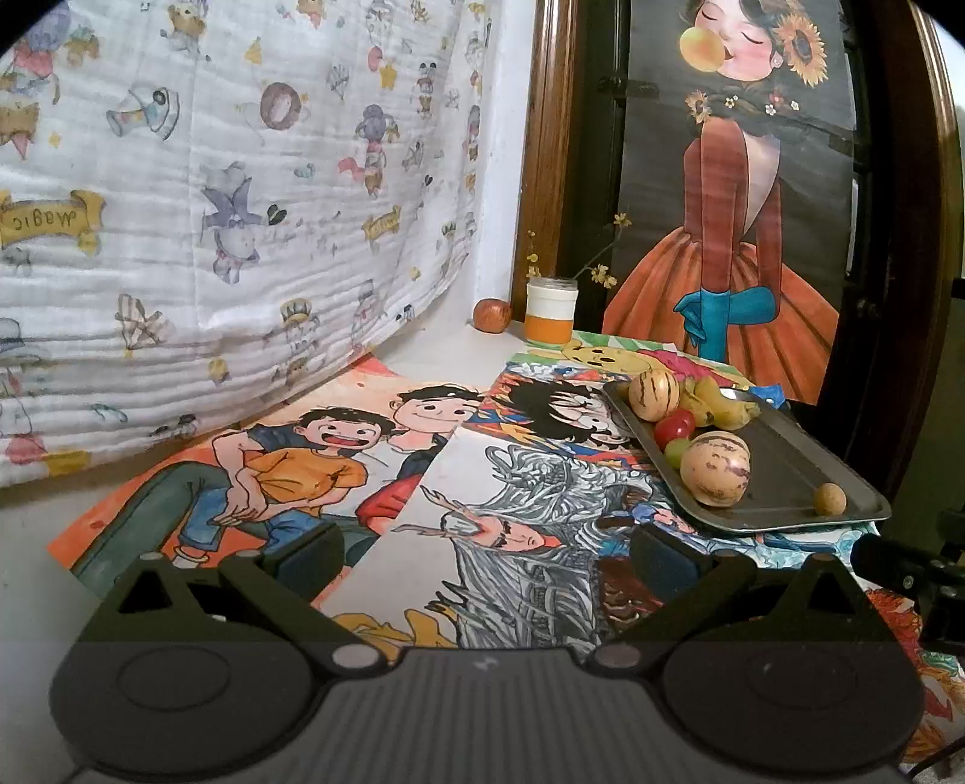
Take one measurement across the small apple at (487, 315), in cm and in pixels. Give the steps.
True size ≈ 6.3 cm
Edges: (473, 315), (510, 315)
Size in the image = 510 − 473 = 37 px
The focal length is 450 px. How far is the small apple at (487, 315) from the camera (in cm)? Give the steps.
Depth = focal length × true size / size in the image = 450 × 6.3 / 37 = 76.6 cm
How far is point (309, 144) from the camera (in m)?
0.252
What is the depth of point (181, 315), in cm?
19.7
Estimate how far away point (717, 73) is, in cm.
69.6
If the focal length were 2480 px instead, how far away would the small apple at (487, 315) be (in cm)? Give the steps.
Depth = focal length × true size / size in the image = 2480 × 6.3 / 37 = 422.3 cm
